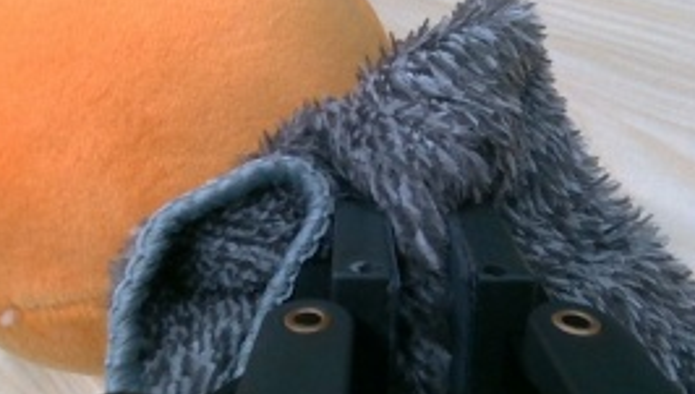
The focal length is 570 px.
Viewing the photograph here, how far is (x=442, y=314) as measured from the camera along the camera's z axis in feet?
0.279

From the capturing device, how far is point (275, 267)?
0.091 metres

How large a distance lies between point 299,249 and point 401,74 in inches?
1.32

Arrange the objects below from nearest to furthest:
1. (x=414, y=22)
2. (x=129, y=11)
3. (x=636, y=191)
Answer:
(x=129, y=11) < (x=636, y=191) < (x=414, y=22)

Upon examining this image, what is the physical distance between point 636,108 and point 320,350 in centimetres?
15.6

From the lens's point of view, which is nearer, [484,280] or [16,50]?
[484,280]

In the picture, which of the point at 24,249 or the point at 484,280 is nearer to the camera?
the point at 484,280

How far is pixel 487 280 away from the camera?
0.233ft

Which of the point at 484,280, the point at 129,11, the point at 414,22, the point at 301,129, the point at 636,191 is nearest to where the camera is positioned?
the point at 484,280

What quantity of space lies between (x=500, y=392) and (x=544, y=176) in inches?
1.72

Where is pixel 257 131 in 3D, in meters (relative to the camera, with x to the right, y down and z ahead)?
(-0.017, -0.012, 0.106)

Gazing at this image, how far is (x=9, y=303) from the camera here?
0.392 ft

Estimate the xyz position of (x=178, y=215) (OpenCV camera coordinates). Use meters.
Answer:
(-0.027, 0.003, 0.092)

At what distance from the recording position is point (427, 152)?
0.091 meters

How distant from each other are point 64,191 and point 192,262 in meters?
0.039

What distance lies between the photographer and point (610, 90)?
186 millimetres

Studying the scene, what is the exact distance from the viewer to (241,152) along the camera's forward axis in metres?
0.105

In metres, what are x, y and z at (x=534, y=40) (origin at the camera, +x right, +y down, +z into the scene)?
(0.033, -0.027, 0.098)

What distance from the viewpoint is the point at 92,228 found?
10.1cm

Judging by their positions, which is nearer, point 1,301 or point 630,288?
point 630,288

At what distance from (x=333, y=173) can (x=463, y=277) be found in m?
0.029

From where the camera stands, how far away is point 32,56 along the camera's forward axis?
0.113 meters

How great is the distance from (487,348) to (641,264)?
0.047 metres
